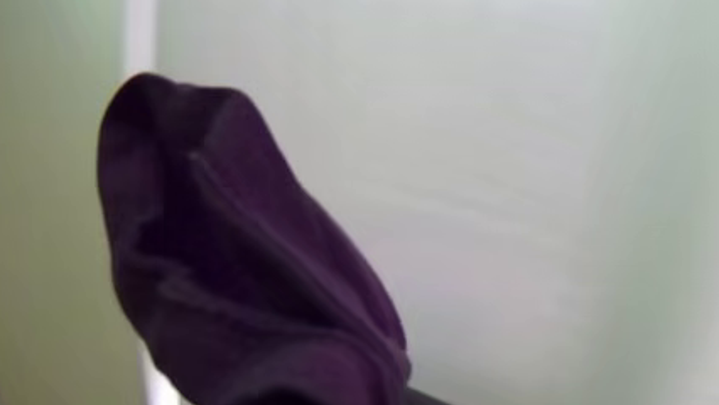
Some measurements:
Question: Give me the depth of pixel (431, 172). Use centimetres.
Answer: 48.6 centimetres

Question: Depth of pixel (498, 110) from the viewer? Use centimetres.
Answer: 44.8 centimetres

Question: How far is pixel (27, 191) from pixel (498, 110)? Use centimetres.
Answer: 64.2 centimetres

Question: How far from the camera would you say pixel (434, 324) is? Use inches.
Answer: 20.6 inches

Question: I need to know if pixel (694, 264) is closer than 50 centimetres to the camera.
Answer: Yes

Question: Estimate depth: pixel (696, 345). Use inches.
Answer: 16.7 inches

